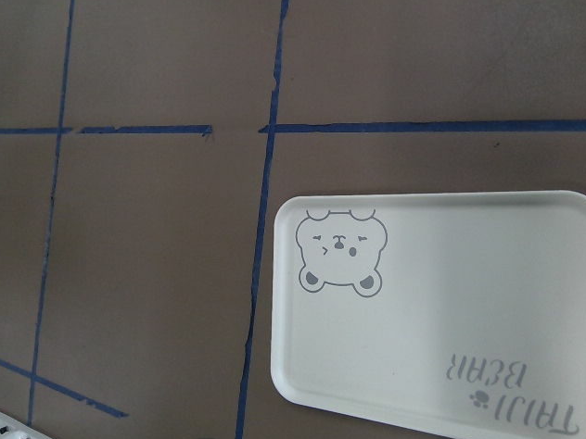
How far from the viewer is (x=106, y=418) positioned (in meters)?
0.60

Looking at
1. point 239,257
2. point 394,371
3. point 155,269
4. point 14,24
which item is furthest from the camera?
point 14,24

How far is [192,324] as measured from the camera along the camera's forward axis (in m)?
0.54

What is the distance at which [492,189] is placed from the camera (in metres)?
0.39

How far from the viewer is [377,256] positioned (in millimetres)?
435

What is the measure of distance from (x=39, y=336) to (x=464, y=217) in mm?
657

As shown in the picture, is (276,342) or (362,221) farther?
(276,342)

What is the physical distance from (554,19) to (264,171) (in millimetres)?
318

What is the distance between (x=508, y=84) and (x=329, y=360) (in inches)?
12.65

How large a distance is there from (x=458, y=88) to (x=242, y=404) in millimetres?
417

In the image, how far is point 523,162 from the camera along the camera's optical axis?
0.38 meters

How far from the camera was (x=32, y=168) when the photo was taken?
2.343 ft

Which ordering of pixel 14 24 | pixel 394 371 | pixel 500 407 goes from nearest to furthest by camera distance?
pixel 500 407, pixel 394 371, pixel 14 24

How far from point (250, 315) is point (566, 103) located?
382 mm

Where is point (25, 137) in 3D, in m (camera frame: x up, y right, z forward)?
(0.139, -0.454, 0.728)

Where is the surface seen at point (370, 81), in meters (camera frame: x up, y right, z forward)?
(0.145, 0.081, 0.450)

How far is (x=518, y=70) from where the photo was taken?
0.39 m

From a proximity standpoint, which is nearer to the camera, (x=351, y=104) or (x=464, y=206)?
(x=464, y=206)

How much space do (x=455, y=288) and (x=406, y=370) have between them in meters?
0.09

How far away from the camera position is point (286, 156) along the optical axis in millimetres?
493

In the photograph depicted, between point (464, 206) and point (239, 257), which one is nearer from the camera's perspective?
point (464, 206)

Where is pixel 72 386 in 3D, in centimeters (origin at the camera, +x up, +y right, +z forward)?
(-25.0, -32.8, 64.0)

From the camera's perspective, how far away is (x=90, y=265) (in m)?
0.64
